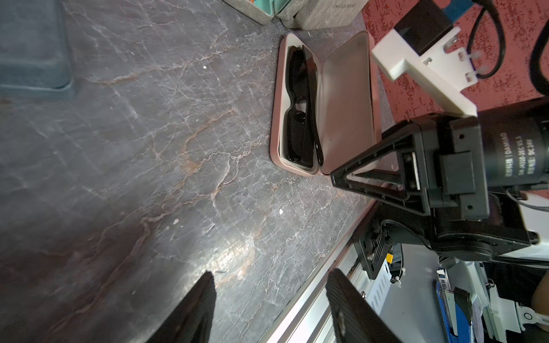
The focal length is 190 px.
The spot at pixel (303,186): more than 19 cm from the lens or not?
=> yes
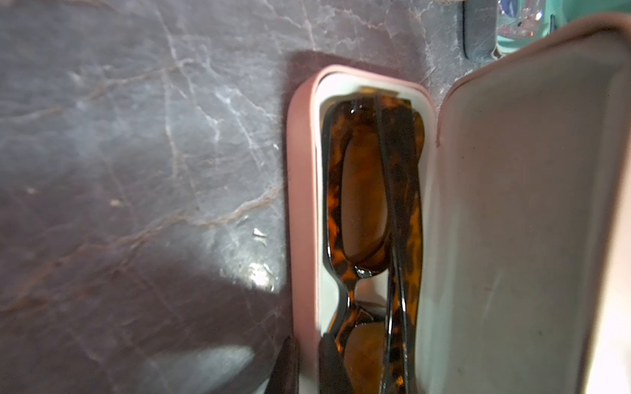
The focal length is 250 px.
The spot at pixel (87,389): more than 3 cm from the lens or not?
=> yes
